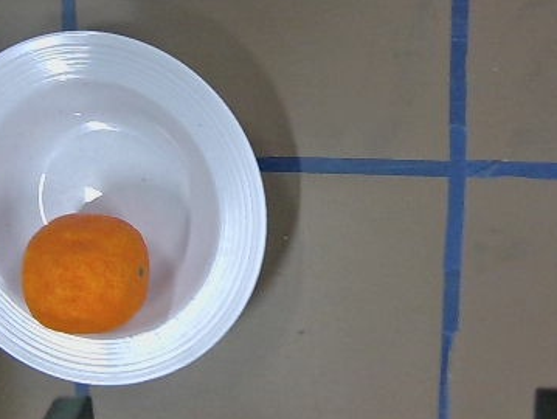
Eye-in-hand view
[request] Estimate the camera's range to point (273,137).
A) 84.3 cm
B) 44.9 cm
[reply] B) 44.9 cm
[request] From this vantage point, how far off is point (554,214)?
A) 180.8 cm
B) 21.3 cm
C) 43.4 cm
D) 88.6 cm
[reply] C) 43.4 cm
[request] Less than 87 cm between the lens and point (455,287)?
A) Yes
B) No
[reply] A) Yes
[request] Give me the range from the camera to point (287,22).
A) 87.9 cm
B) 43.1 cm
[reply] B) 43.1 cm
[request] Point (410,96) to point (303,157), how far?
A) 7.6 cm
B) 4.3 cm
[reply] A) 7.6 cm
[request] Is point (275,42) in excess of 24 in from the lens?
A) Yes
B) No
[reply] B) No
